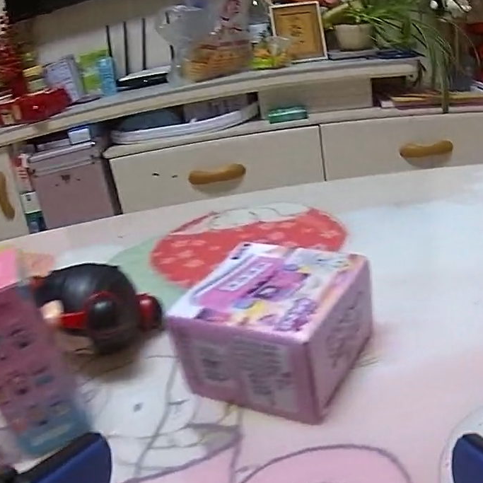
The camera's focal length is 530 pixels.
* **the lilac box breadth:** 9.7 centimeters
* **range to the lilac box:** 20.7 centimeters
